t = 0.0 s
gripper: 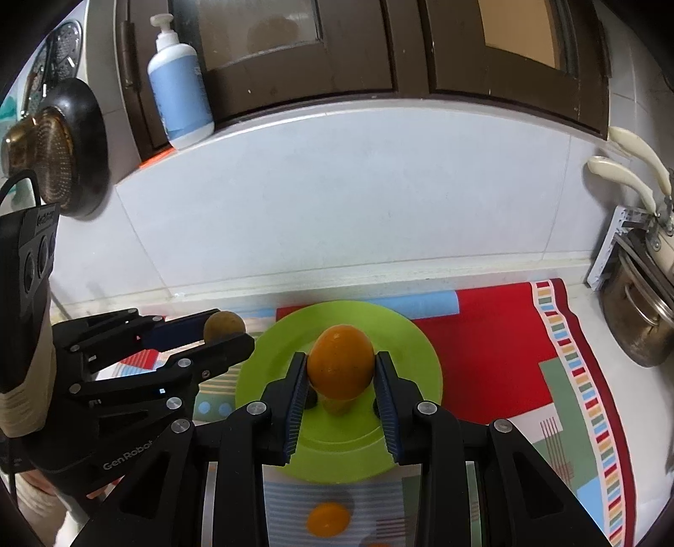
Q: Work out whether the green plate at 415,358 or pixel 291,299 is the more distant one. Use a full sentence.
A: Seen from the camera, of the green plate at 415,358 and pixel 291,299 the further one is pixel 291,299.
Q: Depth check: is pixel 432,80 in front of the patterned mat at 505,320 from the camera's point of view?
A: yes
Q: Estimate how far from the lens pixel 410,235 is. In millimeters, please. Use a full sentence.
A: Pixel 410,235 appears at a camera distance of 293 millimetres.
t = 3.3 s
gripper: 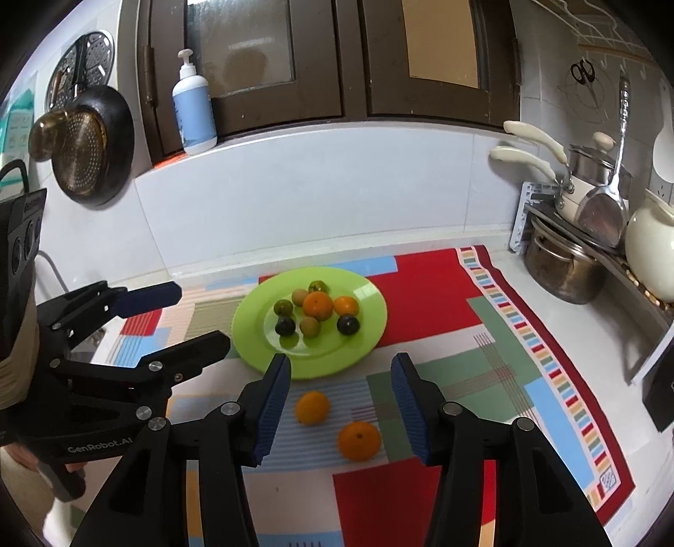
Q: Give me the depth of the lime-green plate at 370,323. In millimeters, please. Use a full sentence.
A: Measured from the camera, the lime-green plate at 370,323 is 337 millimetres away.
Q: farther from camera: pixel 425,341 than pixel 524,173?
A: no
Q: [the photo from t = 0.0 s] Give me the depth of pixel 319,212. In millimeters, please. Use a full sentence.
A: Pixel 319,212 is at a depth of 275 millimetres.
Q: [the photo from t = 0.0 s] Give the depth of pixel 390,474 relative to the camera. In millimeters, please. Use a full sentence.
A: Pixel 390,474 lies at roughly 191 millimetres from the camera.
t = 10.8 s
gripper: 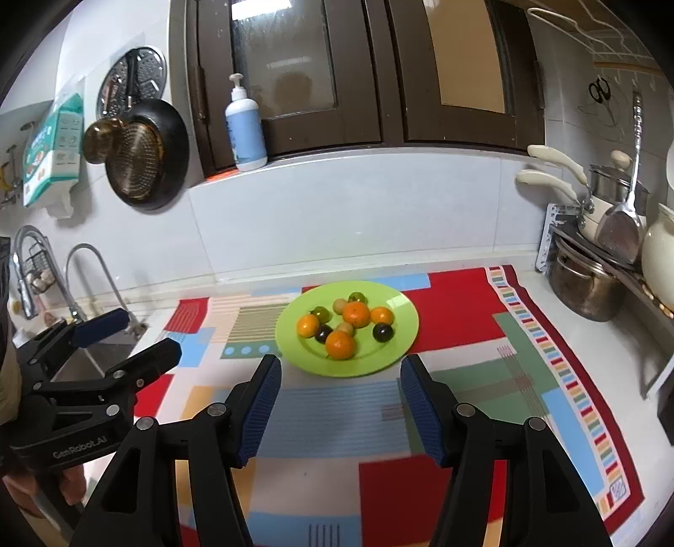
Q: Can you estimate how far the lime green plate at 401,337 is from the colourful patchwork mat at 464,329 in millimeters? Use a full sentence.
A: Measured in 3D, the distance from the colourful patchwork mat at 464,329 to the lime green plate at 401,337 is 107 millimetres.
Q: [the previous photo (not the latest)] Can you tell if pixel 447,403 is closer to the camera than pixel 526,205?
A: yes
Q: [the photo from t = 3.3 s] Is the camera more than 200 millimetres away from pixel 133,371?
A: no
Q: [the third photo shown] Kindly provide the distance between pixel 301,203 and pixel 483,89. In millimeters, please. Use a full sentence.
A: Going straight from pixel 301,203 to pixel 483,89 covers 454 millimetres.
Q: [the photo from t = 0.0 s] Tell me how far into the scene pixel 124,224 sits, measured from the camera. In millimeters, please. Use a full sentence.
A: The distance between the camera and pixel 124,224 comes out to 266 millimetres.
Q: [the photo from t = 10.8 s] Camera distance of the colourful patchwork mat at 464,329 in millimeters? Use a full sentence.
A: In camera coordinates, the colourful patchwork mat at 464,329 has a depth of 370 millimetres.
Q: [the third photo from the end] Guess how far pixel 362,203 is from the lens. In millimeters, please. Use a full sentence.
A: The depth of pixel 362,203 is 266 millimetres.
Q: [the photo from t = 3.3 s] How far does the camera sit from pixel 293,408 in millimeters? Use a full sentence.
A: Pixel 293,408 is at a depth of 263 millimetres.
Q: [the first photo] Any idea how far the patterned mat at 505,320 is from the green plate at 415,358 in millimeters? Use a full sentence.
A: The 3D distance between the patterned mat at 505,320 and the green plate at 415,358 comes to 143 millimetres.
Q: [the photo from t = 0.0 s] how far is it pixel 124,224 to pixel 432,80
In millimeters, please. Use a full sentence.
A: Taking depth into account, pixel 124,224 and pixel 432,80 are 445 millimetres apart.
